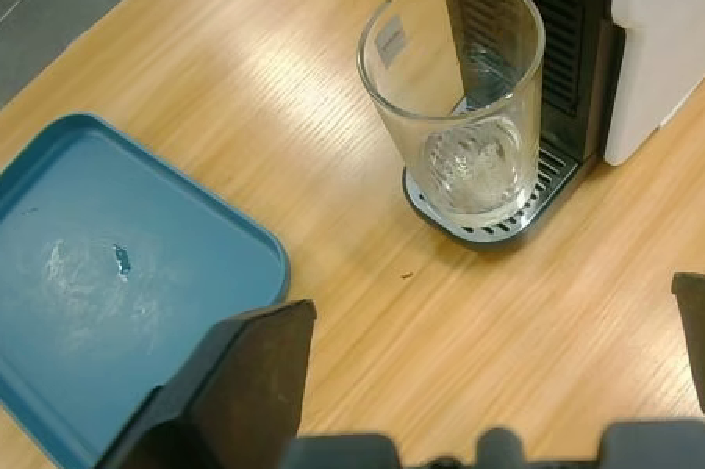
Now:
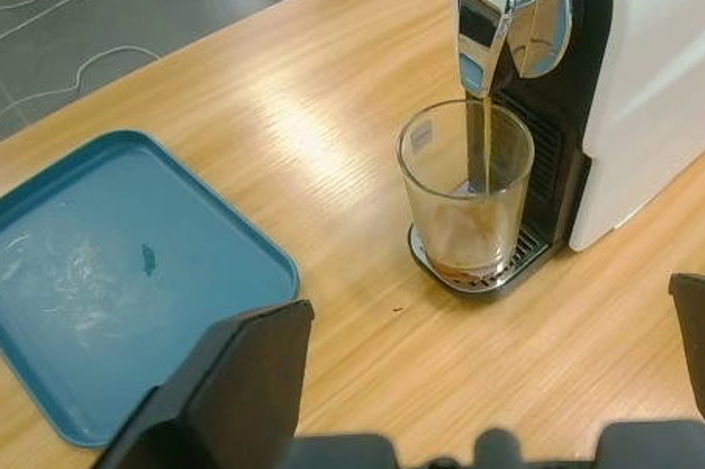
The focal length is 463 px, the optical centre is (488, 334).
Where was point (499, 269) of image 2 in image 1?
[519, 206]
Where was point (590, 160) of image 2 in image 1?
[623, 32]
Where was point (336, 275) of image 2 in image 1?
[331, 244]
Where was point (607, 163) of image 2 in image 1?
[646, 33]
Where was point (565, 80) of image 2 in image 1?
out of view
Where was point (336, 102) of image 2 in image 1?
[298, 28]
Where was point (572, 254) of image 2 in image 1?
[610, 169]
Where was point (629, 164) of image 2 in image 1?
[676, 33]
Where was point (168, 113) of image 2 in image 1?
[114, 84]
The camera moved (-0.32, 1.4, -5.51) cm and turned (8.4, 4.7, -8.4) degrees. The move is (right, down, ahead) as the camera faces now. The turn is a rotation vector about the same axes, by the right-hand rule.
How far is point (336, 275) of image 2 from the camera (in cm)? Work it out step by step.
Same point in image 1: (331, 244)
Lens distortion: small
With the camera's turn undone = (331, 244) rotated by (-8.4, -4.7, 8.4) degrees = (302, 286)
Disparity in x = 302 - 336 = -34 px
Pixels from centre = 302 - 488 = -186 px
Depth = (focal length · move right - pixels from centre · move ahead) / disparity = (463 · (-0.32) - (-186) · (-5.51)) / (-34) = (-148.16 - 1024.86) / (-34) = -1173.02 / (-34) = 34.5 cm
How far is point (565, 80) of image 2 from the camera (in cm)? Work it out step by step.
Same point in image 1: out of view, so can't triangulate
Estimated depth ≈ 22.0 cm
